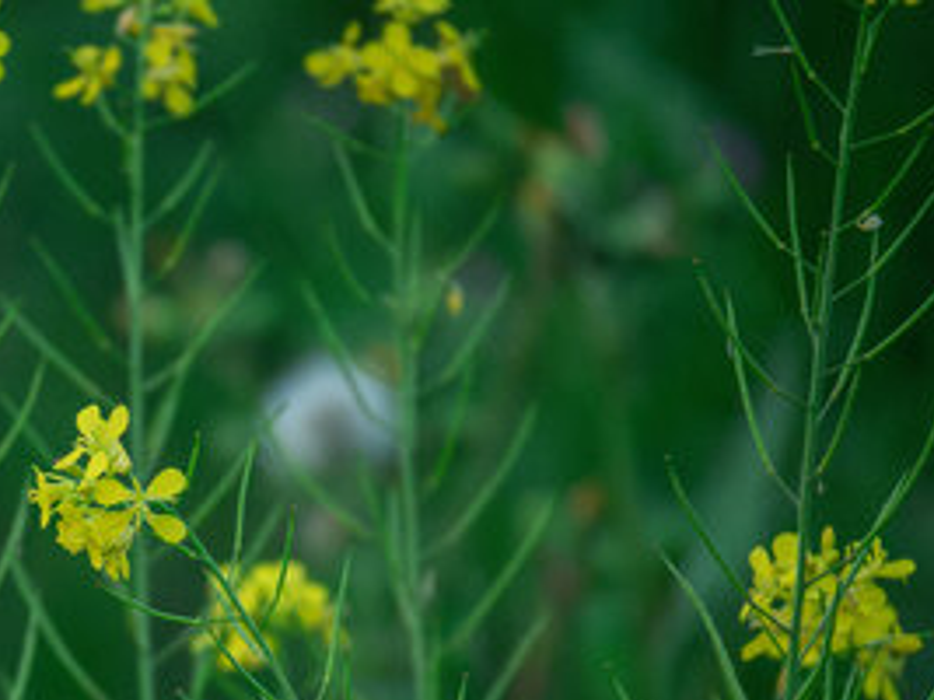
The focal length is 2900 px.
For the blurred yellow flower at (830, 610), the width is 4.0 cm.
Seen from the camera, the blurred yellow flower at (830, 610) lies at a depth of 58.6 cm.
